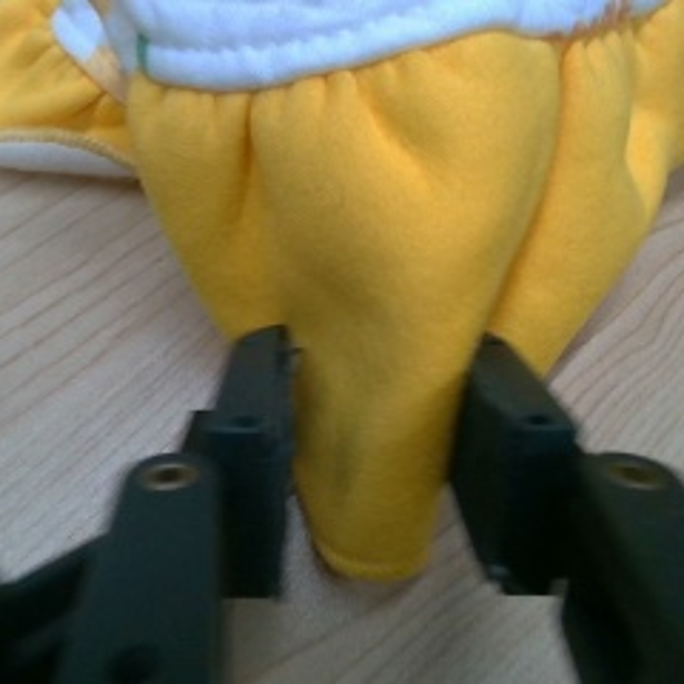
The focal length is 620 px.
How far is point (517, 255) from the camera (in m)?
0.091
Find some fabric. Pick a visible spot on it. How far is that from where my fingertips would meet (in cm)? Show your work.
Where the fingertips would meet: at (358, 377), depth ~ 11.2 cm
Fabric: at (406, 195), depth ~ 7.6 cm
Ahead = object depth - fingertip depth = 7.6 - 11.2 = -3.6 cm
Right of the fingertips ~ 0.2 cm
Down from the fingertips ~ -2.5 cm
Straight-line distance = sqrt(ahead**2 + right**2 + down**2) = sqrt((-3.6)**2 + 0.2**2 + (-2.5)**2) = 4.4 cm
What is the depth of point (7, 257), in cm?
12.6
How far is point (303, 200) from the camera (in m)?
0.079
